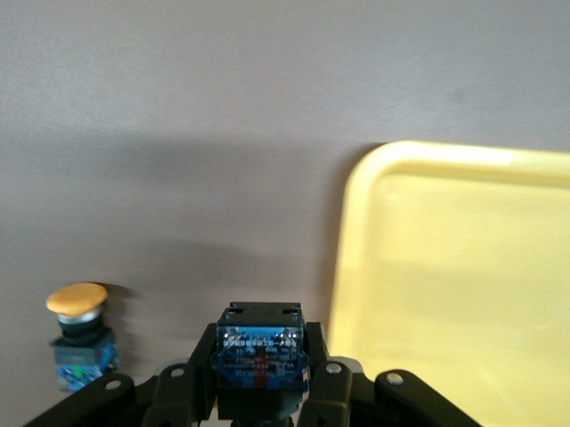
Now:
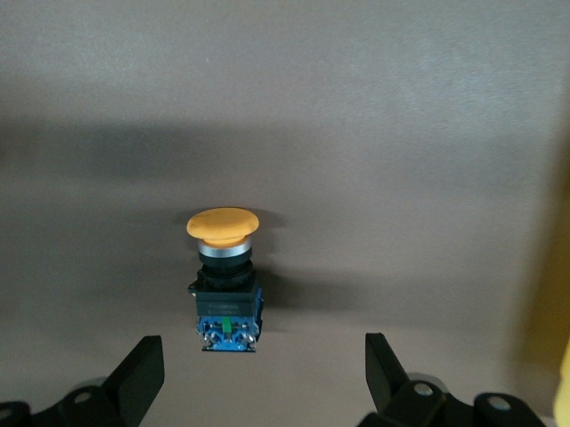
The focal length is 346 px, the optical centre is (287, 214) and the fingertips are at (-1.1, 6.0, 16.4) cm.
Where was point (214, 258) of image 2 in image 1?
[66, 324]
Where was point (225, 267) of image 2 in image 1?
[76, 330]
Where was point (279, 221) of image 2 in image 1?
[126, 294]
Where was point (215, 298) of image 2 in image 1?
[69, 351]
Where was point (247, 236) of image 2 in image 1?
[94, 307]
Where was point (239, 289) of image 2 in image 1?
[86, 345]
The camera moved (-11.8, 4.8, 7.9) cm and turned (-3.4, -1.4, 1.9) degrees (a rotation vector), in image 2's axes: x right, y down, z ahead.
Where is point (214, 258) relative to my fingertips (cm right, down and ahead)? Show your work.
In image 1: (66, 324)
Lens distortion: small
With the camera's turn undone = (66, 324) rotated by (3.4, 1.4, -1.9) degrees = (85, 307)
Parallax in x = 85 − 214 = -129 px
Pixels from centre = 85 − 287 = -202 px
Depth = (focal length × move right − pixels from centre × move ahead) ÷ parallax = (346 × (-11.8) − (-202) × 7.9) ÷ (-129) = (-4082.8 − (-1595.8)) ÷ (-129) = -2487 ÷ (-129) = 19.3 cm
Right of the camera = (x − centre x) × depth ÷ focal length = (214 − 287) × 19.3 ÷ 346 = -4.1 cm
Down from the camera = (y − centre y) × depth ÷ focal length = (258 − 214) × 19.3 ÷ 346 = 2.5 cm
From the fingertips = (right, down, depth) − fingertips = (-4.1, 2.5, 19.3) − (-1.1, 6.0, 16.4) = (-3.0, -3.5, 2.9) cm
If I closed now, would that point be between the fingertips? no
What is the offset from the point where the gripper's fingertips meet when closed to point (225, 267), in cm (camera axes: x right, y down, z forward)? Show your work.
In image 1: (76, 330)
Lens distortion: small
With the camera's turn undone = (76, 330) rotated by (3.4, 1.4, -1.9) degrees = (95, 313)
Parallax in x = 95 − 225 = -130 px
Pixels from centre = 95 − 287 = -192 px
Depth = (focal length × move right − pixels from centre × move ahead) ÷ parallax = (346 × (-11.8) − (-192) × 7.9) ÷ (-130) = (-4082.8 − (-1516.8)) ÷ (-130) = -2566 ÷ (-130) = 19.7 cm
Right of the camera = (x − centre x) × depth ÷ focal length = (225 − 287) × 19.7 ÷ 346 = -3.5 cm
Down from the camera = (y − centre y) × depth ÷ focal length = (267 − 214) × 19.7 ÷ 346 = 3.0 cm
From the fingertips = (right, down, depth) − fingertips = (-3.5, 3.0, 19.7) − (-1.1, 6.0, 16.4) = (-2.4, -3.0, 3.3) cm
If I closed now, would that point be between the fingertips? no
